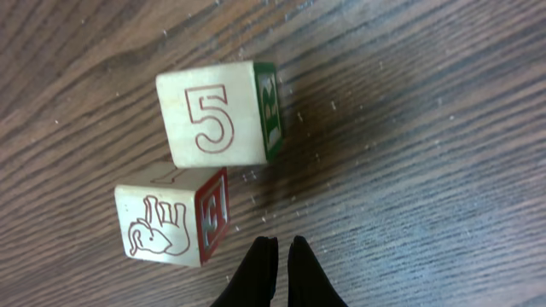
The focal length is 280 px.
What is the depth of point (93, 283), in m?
0.15
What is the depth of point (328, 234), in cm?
11.6
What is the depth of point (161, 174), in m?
0.10
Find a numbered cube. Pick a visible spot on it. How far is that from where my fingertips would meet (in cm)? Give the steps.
Where the fingertips would meet: at (271, 252), depth ≈ 9.5 cm
Numbered cube: at (218, 101), depth ≈ 7.8 cm
Forward = object depth - fingertip depth = 7.8 - 9.5 = -1.7 cm
Right of the fingertips ≈ -1.4 cm
Down from the fingertips ≈ -4.8 cm
Straight-line distance = sqrt(forward^2 + right^2 + down^2) = sqrt((-1.7)^2 + (-1.4)^2 + (-4.8)^2) = 5.3 cm
